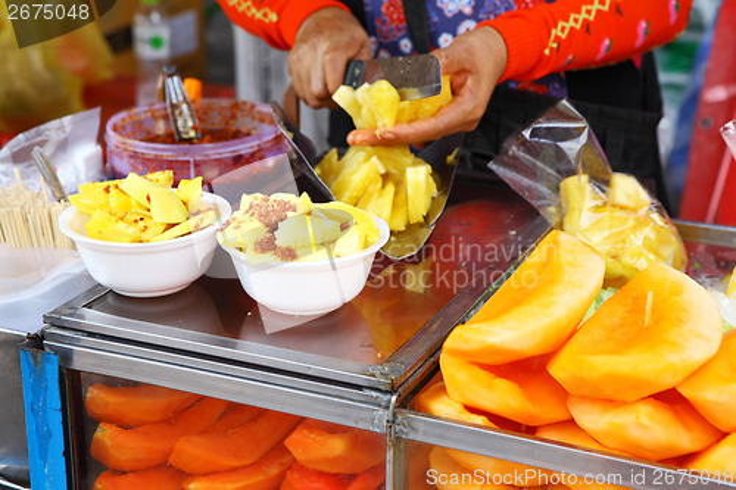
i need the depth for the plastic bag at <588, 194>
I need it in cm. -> about 128.1 cm
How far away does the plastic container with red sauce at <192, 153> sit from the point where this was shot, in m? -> about 1.387 m
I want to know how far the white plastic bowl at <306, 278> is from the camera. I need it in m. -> about 1.042 m
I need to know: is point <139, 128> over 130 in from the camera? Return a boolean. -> false
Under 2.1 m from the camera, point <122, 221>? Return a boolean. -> true
